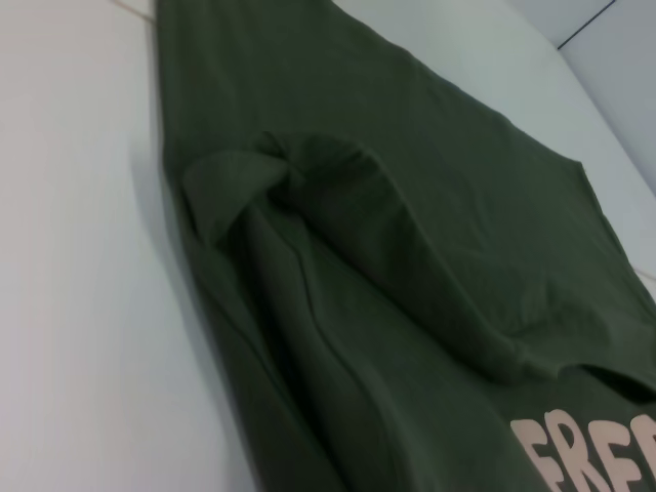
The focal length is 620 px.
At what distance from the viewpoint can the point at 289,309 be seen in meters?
0.242

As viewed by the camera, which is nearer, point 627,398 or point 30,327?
point 30,327

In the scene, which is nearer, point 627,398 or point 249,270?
point 249,270

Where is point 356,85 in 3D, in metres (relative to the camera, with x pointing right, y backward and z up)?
(0.024, -0.419, 0.110)

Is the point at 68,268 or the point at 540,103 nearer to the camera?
the point at 68,268

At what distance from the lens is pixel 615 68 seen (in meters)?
1.042

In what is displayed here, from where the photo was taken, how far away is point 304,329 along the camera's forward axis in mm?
239

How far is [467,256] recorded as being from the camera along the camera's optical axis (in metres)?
0.382

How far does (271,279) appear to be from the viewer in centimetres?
24.8

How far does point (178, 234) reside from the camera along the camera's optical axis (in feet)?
0.775

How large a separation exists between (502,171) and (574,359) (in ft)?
0.600

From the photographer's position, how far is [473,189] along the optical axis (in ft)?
1.488

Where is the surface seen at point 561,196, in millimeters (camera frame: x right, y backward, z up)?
(224, -587, 50)

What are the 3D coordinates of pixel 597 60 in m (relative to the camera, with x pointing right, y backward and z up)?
(0.467, -1.067, 0.321)

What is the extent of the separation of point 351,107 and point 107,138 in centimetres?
19.2

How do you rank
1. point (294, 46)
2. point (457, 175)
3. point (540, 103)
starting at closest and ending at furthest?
point (294, 46) → point (457, 175) → point (540, 103)

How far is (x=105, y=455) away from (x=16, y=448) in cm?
2.3

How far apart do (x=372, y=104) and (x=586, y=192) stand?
13.03 inches

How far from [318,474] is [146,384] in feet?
0.220

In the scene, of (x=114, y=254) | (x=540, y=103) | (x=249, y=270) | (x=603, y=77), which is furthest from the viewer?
(x=603, y=77)

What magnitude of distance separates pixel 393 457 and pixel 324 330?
0.056 metres

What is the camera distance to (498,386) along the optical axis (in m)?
0.321

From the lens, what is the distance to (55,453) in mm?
162
